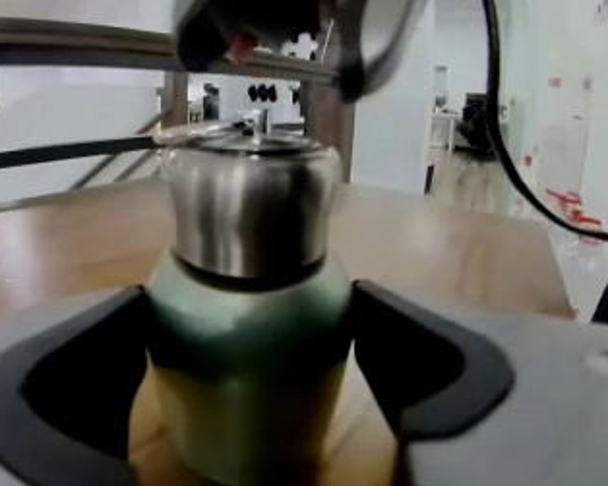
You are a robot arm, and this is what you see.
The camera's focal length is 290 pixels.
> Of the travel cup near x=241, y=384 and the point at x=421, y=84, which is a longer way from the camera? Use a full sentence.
Checking the travel cup near x=241, y=384 against the point at x=421, y=84, the farther from the camera turns out to be the point at x=421, y=84.
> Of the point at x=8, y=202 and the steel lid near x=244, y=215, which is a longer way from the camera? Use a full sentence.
Checking the point at x=8, y=202 against the steel lid near x=244, y=215, the farther from the camera turns out to be the point at x=8, y=202.
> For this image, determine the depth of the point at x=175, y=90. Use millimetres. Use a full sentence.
The estimated depth of the point at x=175, y=90 from the camera is 1816 mm.
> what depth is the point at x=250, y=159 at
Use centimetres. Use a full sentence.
The estimated depth of the point at x=250, y=159 from the camera is 7.6 cm.
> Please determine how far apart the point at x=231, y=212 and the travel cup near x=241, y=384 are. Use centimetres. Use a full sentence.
The point at x=231, y=212 and the travel cup near x=241, y=384 are 5.9 cm apart.
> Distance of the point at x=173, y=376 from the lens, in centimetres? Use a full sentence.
The distance from the camera to the point at x=173, y=376 is 10.3 cm.
